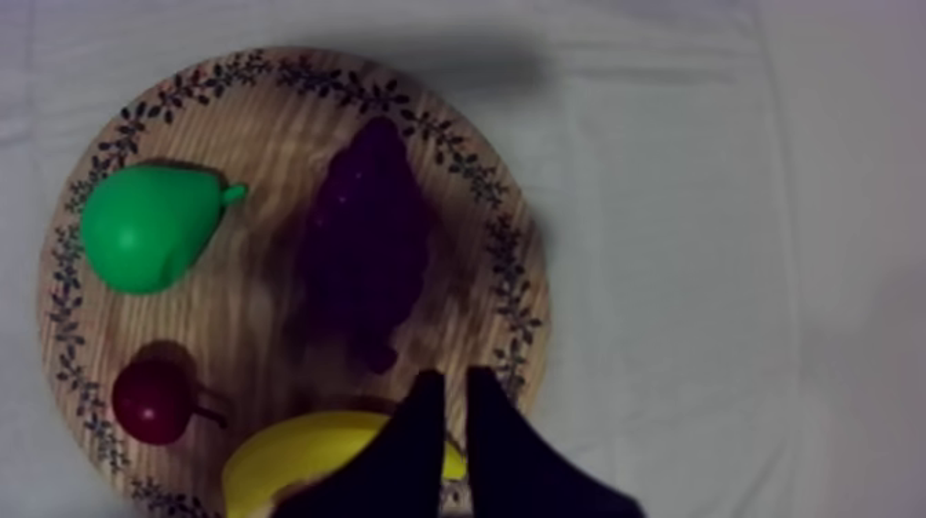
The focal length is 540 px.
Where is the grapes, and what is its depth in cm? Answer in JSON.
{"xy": [364, 234], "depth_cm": 24.8}
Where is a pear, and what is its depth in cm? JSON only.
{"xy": [145, 228], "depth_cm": 21.2}
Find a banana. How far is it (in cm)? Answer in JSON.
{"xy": [298, 453], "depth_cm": 25.6}
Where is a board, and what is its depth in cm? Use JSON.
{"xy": [276, 150], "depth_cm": 27.7}
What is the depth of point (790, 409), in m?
0.39
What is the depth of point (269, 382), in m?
0.28
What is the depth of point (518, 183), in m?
0.31
